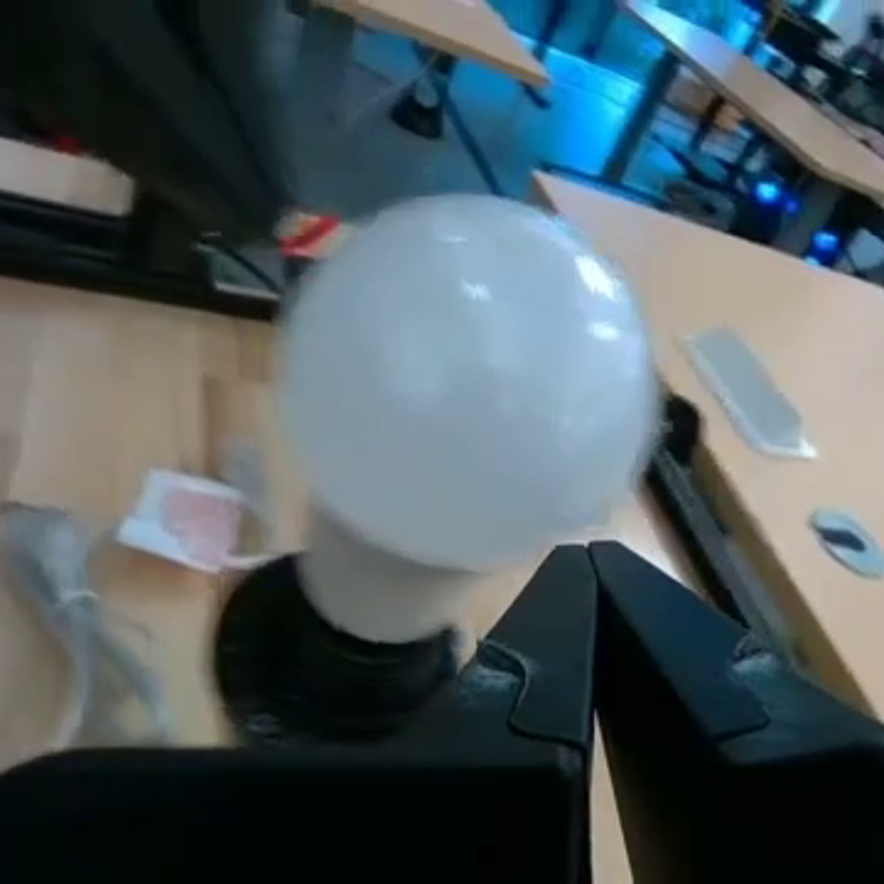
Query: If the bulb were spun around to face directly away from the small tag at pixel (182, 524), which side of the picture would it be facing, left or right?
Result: right
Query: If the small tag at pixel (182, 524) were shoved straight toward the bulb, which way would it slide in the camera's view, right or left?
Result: right
